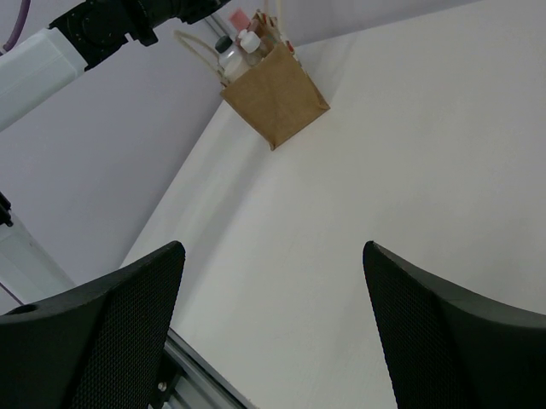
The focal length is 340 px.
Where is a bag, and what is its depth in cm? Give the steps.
Location: (275, 97)
Edge pixels: (251, 68), (302, 128)
Apparent size = √((302 - 251)² + (128 - 68)²) = 79 px
True size ≈ 14.6 cm
Depth = focal length × true size / apparent size = 340 × 14.6 / 79 = 62.8 cm
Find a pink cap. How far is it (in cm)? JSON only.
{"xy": [240, 20], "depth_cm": 58.6}
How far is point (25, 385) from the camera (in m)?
0.060
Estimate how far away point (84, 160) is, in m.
0.747
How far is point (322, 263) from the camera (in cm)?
46.5
